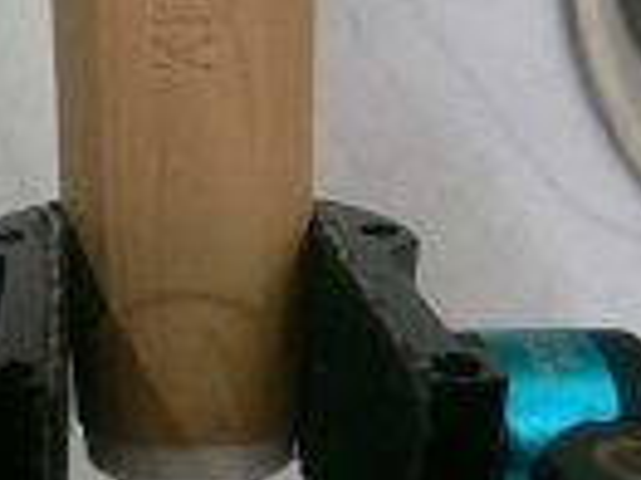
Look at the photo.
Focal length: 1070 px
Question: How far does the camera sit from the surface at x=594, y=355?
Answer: Around 8.3 cm.

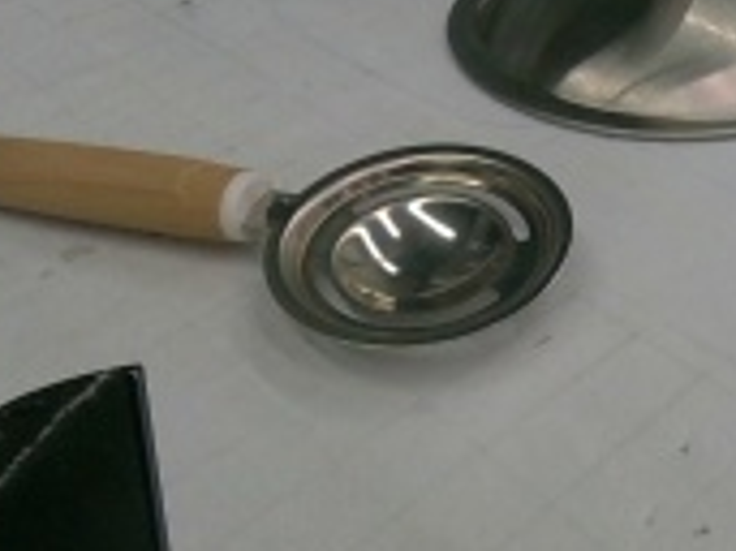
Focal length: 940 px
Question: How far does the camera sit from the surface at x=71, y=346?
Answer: Around 22.9 cm.

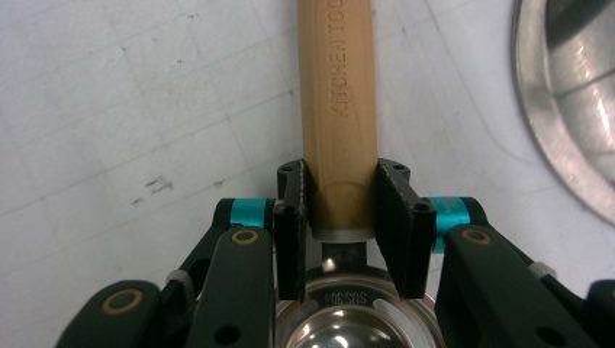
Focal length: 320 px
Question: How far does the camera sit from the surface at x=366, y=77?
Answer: Around 8.3 cm.

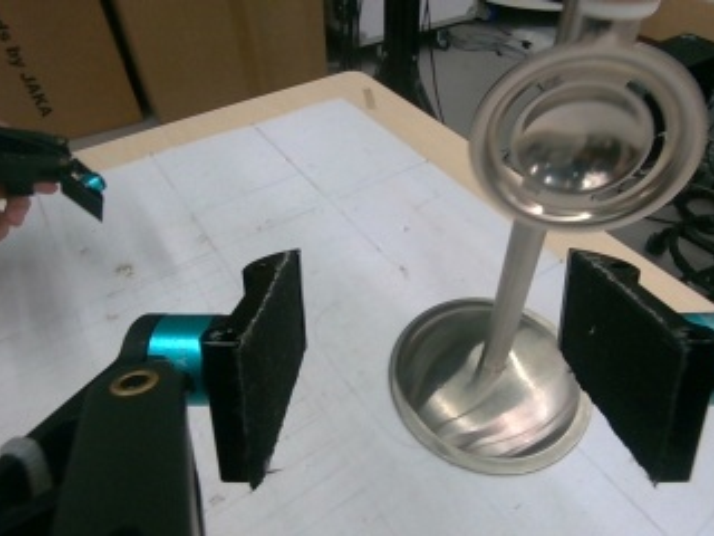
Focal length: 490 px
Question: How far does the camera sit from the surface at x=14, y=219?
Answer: Around 38.9 cm.

